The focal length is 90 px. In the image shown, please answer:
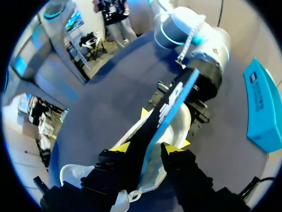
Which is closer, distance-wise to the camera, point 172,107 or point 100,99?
point 172,107

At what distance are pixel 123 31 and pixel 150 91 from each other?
5.176 feet

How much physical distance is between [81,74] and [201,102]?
2.766ft

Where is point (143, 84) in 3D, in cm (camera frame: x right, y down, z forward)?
(-1.1, -7.6, 27.9)

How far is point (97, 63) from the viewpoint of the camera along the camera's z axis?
1.63 meters

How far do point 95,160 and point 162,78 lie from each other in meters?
0.32

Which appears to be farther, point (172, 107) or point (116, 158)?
point (172, 107)

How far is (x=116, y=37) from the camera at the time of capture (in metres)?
1.13

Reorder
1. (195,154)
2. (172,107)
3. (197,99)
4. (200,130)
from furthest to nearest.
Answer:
(200,130)
(195,154)
(197,99)
(172,107)

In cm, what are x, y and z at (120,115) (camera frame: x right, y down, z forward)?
(-7.2, 1.8, 24.6)

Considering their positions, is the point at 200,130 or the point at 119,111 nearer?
the point at 200,130

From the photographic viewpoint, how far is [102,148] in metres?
0.21

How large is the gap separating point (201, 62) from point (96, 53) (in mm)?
2318

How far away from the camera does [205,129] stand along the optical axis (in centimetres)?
20.6

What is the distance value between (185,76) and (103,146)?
0.809ft

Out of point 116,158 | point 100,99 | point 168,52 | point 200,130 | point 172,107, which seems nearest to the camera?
point 116,158

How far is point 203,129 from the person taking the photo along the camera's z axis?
20.6 cm

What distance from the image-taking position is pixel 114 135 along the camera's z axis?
22.6cm

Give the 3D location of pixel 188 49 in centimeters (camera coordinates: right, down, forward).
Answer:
(20.0, -28.4, 34.4)

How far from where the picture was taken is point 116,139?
0.728 ft

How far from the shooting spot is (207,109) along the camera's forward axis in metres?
0.15

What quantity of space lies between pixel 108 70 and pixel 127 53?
12.6 centimetres

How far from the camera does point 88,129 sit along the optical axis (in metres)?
0.24
